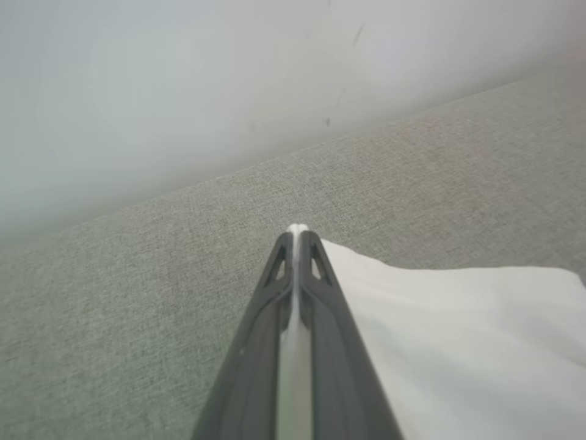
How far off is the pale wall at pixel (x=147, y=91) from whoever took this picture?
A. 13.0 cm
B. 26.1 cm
B

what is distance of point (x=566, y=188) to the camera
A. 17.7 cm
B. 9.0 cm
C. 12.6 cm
A

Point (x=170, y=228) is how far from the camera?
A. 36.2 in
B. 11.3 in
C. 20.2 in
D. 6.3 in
D

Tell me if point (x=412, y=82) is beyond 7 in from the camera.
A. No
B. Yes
B

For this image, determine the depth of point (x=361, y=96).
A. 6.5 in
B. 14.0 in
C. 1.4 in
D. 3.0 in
B

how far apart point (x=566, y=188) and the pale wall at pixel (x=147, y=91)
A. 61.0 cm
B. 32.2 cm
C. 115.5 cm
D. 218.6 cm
B

